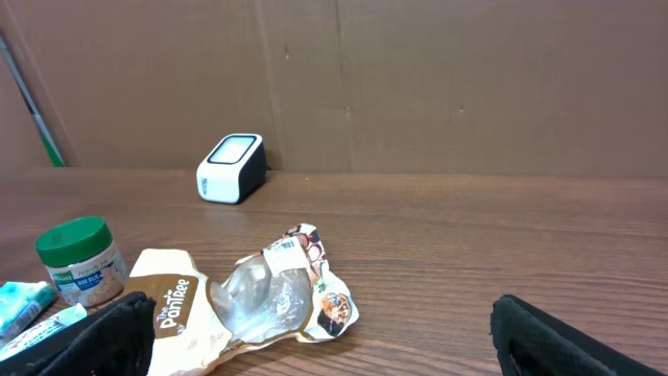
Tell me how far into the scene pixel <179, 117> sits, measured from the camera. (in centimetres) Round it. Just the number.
73
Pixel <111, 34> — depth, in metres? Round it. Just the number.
0.69
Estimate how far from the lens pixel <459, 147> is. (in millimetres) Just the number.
572
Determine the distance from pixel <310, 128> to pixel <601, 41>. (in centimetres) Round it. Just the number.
45
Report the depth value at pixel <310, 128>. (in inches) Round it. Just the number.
25
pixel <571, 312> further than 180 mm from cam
yes
